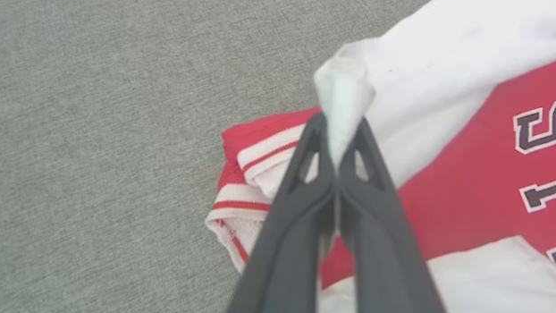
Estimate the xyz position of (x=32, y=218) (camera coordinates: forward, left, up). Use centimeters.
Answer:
(23.2, 11.4, -2.8)

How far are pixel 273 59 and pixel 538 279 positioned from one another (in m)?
0.18

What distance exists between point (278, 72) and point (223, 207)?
0.08 meters

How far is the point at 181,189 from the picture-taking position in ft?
0.76

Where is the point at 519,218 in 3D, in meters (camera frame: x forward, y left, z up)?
(0.217, -0.126, -0.033)

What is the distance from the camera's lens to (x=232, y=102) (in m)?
0.25

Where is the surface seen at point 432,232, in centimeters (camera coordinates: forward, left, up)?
(21.7, -7.7, -3.8)

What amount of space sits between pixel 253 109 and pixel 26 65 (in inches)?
5.14

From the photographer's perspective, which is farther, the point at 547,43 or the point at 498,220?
the point at 498,220

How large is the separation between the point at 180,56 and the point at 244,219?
0.355 ft

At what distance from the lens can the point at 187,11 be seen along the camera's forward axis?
27.2 centimetres

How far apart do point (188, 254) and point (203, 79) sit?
0.09 meters

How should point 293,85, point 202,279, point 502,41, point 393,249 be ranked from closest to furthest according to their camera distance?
point 393,249, point 502,41, point 202,279, point 293,85

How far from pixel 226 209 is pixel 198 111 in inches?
2.48

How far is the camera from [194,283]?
8.56 inches

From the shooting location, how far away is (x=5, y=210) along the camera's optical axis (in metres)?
0.23

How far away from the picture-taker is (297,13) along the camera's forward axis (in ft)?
0.87

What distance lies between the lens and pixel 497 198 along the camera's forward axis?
22.1cm

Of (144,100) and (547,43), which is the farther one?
(144,100)

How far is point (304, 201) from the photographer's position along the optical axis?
3.10 inches

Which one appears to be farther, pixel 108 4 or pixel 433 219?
pixel 108 4

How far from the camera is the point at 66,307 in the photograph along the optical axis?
0.22 m

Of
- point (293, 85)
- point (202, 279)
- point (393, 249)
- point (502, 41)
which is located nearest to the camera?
point (393, 249)
